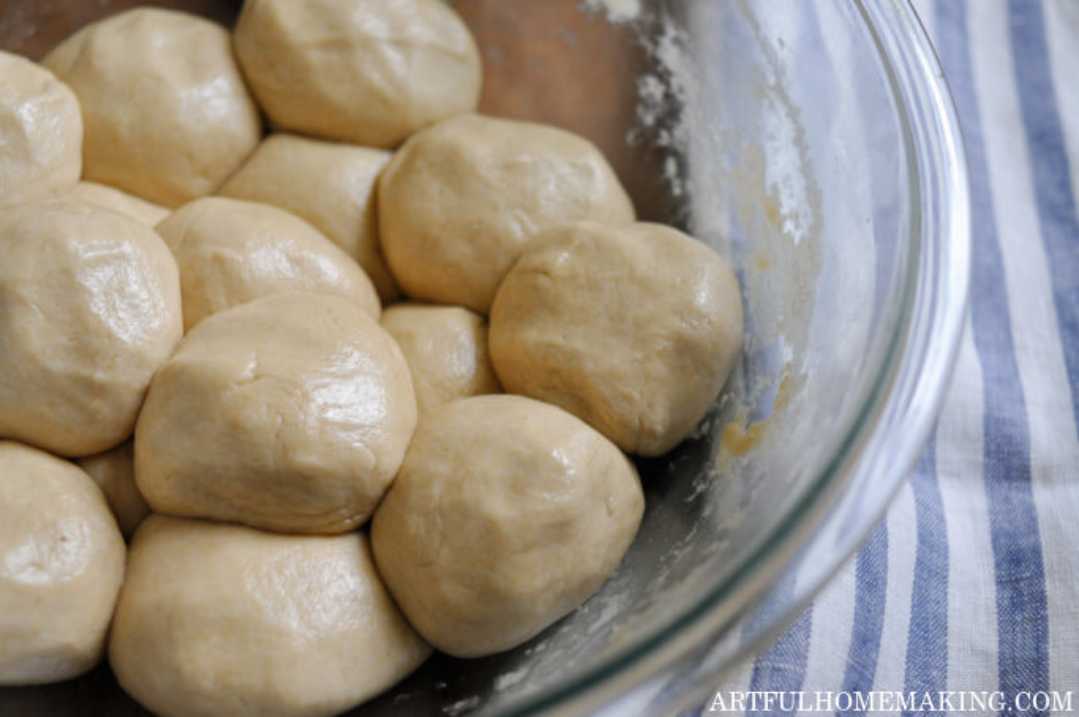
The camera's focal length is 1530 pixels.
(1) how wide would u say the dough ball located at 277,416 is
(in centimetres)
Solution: It's about 5.3 centimetres across.
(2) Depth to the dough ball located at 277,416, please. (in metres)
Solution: The depth is 0.278 metres.
